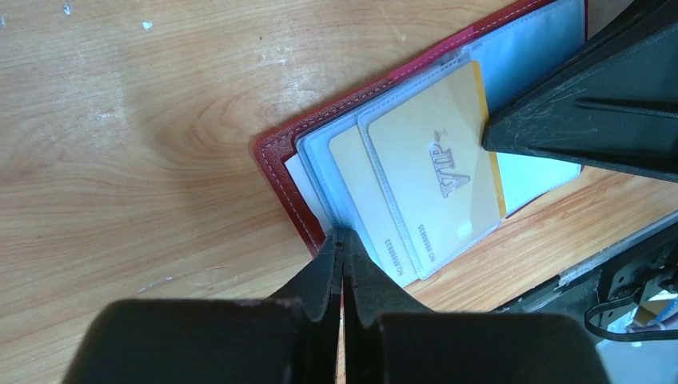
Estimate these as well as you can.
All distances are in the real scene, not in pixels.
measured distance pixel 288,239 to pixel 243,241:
0.7 inches
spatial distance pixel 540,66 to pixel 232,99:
5.4 inches
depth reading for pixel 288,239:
5.7 inches
